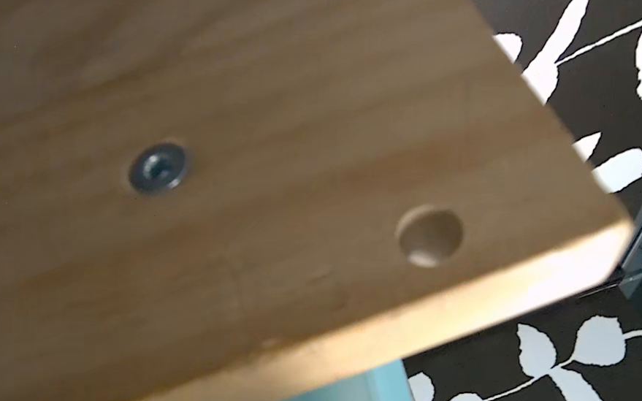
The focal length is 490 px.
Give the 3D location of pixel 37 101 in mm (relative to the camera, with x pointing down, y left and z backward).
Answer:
(-17, 54, -99)

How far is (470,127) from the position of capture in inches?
2.89

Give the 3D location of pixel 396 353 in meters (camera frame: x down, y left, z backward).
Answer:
(0.019, -0.010, -0.063)

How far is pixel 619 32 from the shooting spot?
51.1 centimetres

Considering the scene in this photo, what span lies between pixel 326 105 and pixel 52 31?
70 mm

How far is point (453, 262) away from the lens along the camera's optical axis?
6.1cm

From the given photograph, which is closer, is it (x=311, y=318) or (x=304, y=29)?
(x=311, y=318)

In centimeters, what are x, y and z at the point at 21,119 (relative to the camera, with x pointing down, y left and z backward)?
(-1.4, 5.6, -9.6)

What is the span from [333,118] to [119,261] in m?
0.038

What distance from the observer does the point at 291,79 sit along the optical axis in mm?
88

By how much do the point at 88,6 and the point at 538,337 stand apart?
894mm

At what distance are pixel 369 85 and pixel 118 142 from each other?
0.143 feet

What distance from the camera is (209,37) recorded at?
100mm

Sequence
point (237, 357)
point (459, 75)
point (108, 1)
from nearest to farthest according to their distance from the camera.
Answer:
point (237, 357)
point (459, 75)
point (108, 1)

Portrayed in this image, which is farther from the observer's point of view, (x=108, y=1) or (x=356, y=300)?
(x=108, y=1)

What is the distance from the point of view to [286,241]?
67 mm

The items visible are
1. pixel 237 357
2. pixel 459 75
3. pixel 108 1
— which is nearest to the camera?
pixel 237 357

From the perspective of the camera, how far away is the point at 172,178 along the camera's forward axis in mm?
79

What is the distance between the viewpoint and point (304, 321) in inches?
2.35

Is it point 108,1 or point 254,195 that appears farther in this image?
point 108,1

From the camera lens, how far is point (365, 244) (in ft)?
0.212

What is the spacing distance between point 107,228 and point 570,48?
534 millimetres
